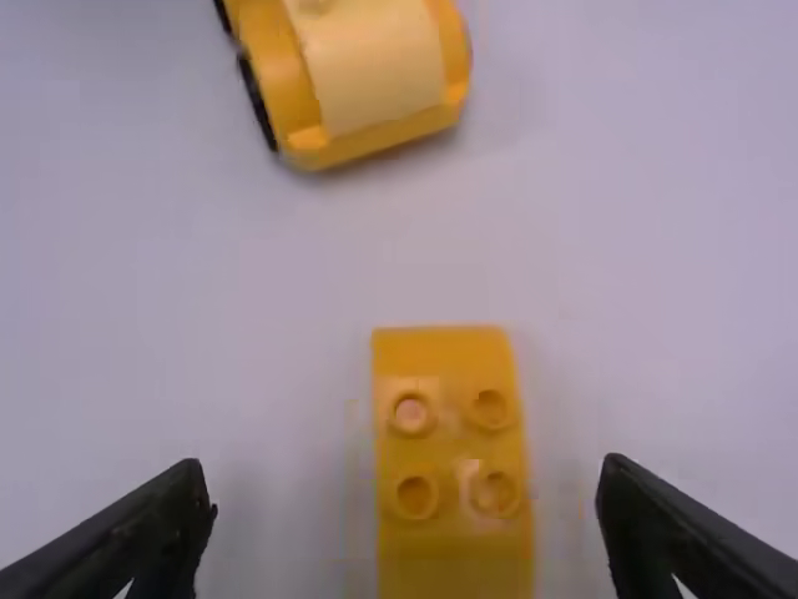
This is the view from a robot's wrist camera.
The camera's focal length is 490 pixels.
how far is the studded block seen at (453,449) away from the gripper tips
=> roughly 0.012 metres
